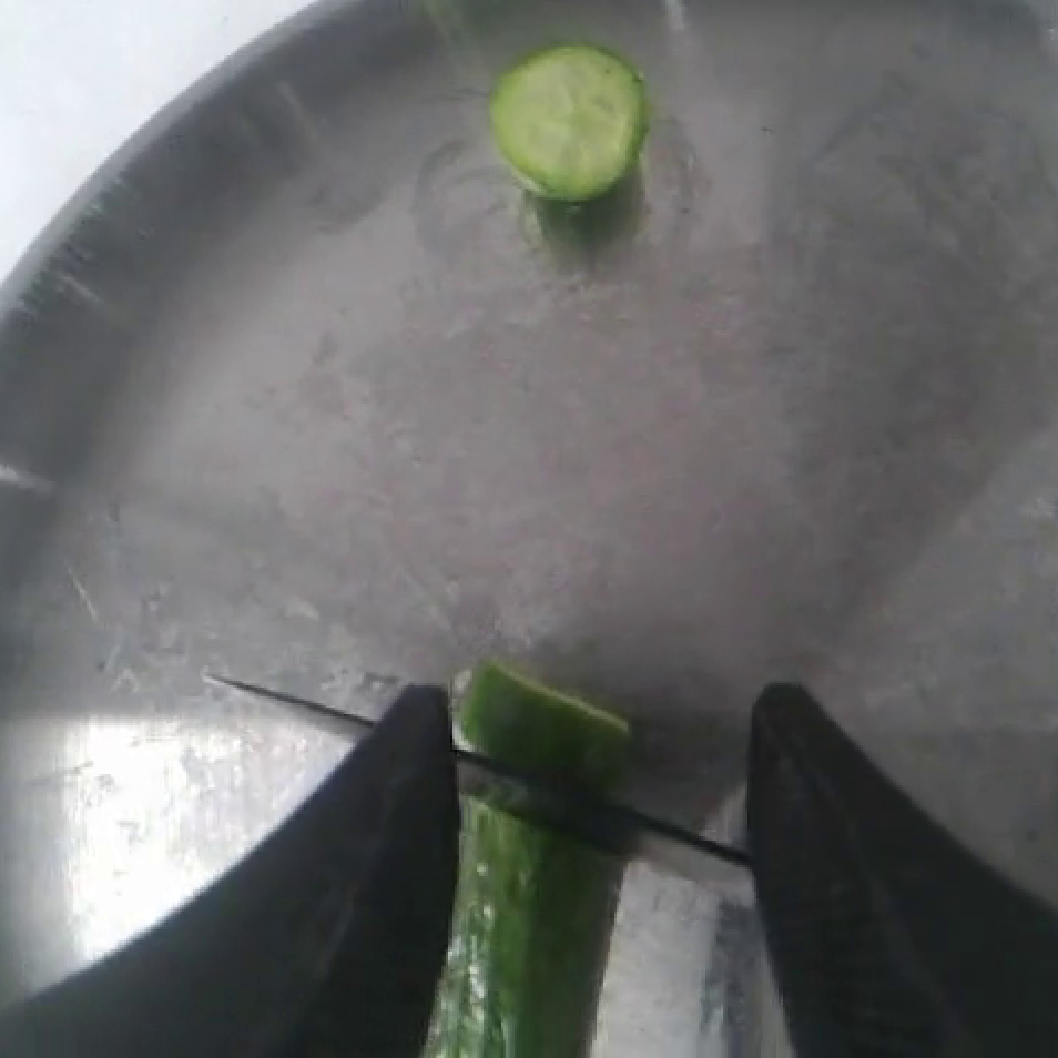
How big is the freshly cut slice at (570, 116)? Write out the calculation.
Physical span: about 2.3 cm
Edges: (570, 45), (570, 200)
Apparent span = 200 - 45 = 155 px
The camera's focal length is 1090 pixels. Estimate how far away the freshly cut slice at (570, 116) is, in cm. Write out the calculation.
Distance from the camera = focal length * physical span / apparent span = 1090 * 2.3 / 155 = 16.2 cm
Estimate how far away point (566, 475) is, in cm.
16.6
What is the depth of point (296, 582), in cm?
16.4
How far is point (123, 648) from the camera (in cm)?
16.3
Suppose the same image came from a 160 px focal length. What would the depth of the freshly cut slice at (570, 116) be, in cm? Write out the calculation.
Distance from the camera = focal length * physical span / apparent span = 160 * 2.3 / 155 = 2.4 cm
